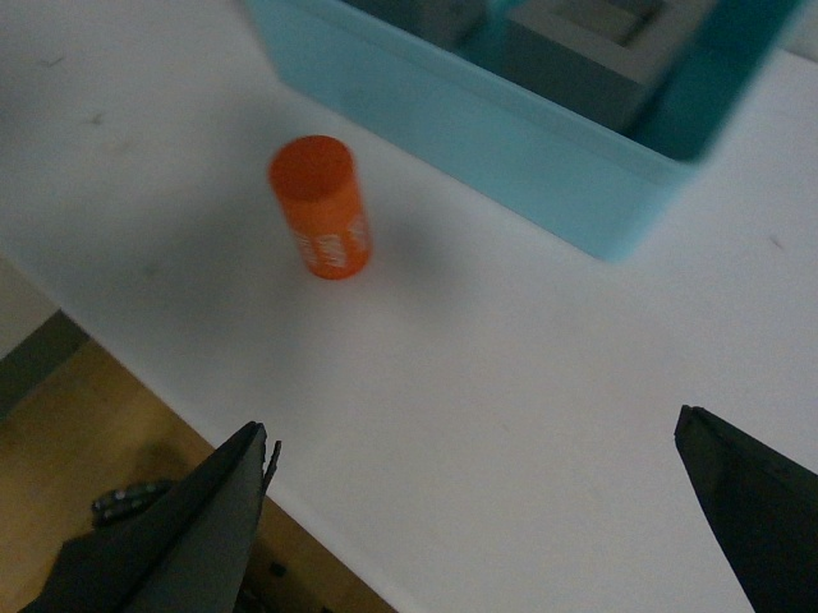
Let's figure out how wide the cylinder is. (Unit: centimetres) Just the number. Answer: 4.2
